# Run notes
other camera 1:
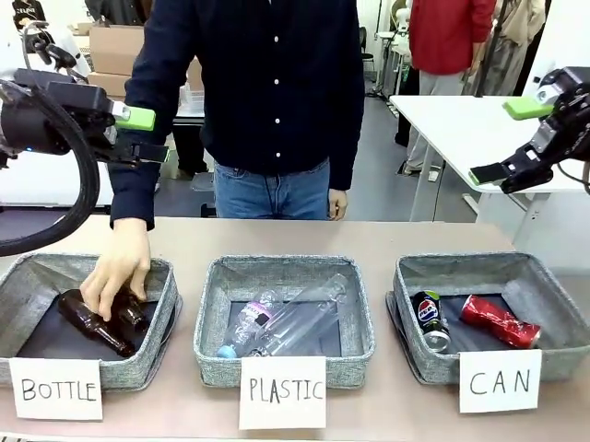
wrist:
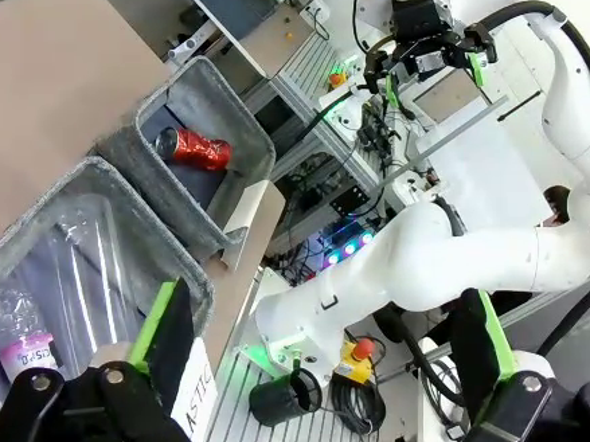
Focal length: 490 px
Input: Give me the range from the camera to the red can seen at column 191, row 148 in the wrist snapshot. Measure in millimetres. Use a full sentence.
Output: The distance between the lens and the red can seen at column 191, row 148 in the wrist snapshot is 751 mm.
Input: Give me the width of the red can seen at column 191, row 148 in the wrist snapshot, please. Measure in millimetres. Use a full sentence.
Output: The real-world width of the red can seen at column 191, row 148 in the wrist snapshot is close to 55 mm.
